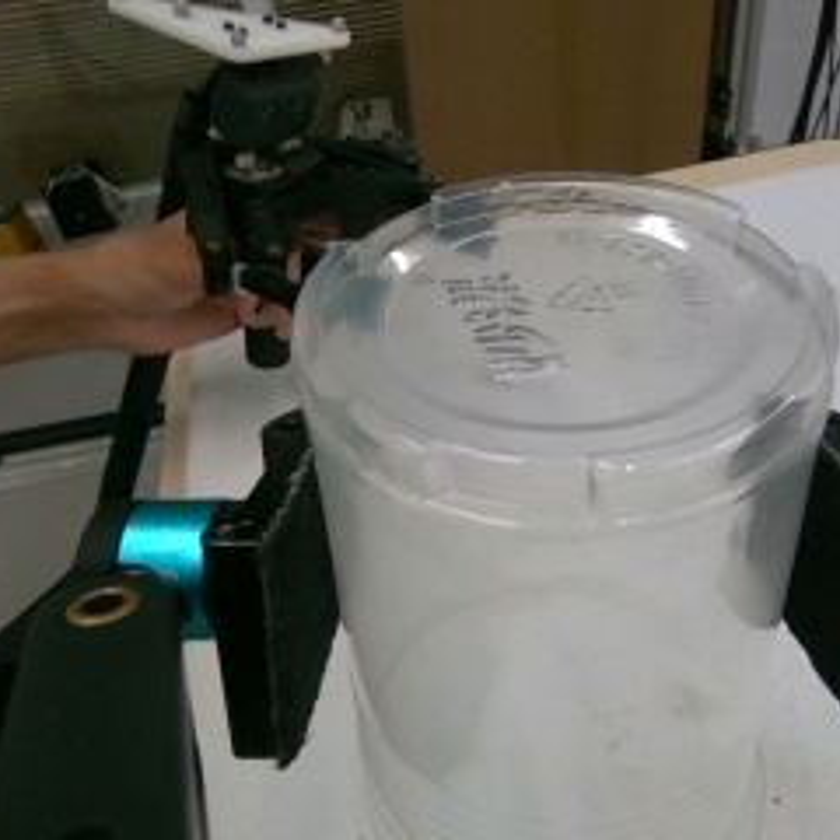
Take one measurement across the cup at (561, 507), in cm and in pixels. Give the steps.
Real size ~ 5.2 cm
Endpoints: (323, 507), (803, 507)
Apparent size = 803 - 323 = 480 px
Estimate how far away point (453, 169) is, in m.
1.902
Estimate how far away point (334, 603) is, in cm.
9.6
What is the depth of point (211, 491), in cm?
36.5
